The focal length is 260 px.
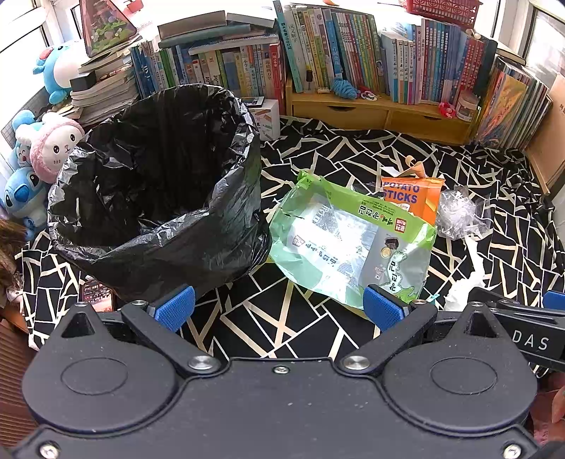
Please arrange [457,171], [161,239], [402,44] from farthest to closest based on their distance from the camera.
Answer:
[457,171], [402,44], [161,239]

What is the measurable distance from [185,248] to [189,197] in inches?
9.54

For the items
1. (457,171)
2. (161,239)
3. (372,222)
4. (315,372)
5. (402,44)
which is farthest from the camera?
(457,171)

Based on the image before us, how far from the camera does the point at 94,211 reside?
0.317m

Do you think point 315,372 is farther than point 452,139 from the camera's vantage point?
No

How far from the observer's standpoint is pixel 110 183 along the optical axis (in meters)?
0.352

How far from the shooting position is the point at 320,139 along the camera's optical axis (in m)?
0.594

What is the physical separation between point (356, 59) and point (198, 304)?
619 mm

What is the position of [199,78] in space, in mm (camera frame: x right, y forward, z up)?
(-196, 544, 346)

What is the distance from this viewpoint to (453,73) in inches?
18.95

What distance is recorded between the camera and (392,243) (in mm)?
339

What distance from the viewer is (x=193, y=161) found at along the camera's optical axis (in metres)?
0.384

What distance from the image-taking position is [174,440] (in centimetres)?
3.4

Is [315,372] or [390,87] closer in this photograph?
[315,372]

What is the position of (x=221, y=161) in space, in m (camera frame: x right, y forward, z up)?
(-0.083, 0.352, 0.086)

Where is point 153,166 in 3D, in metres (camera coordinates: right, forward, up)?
(-0.210, 0.393, 0.095)

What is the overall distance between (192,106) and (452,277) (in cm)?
50.0

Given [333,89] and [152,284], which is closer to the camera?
[152,284]

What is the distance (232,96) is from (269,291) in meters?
0.282

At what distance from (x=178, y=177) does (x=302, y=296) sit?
0.274m

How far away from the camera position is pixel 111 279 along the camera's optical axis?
19.6cm

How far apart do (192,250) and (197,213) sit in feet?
0.117

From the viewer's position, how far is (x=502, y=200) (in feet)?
1.552
